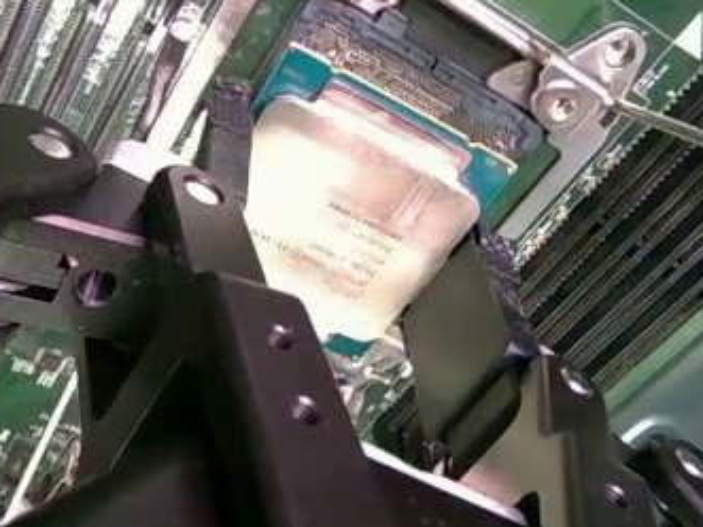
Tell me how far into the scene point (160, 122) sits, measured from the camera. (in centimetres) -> 15.9 cm
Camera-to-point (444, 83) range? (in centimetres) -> 15.5 cm
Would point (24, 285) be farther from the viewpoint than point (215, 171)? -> no
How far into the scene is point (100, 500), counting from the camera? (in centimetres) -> 6.6 cm
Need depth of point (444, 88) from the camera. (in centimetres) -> 15.6 cm
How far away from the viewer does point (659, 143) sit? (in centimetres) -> 16.5 cm
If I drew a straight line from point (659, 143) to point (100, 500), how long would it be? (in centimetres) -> 13.3 cm
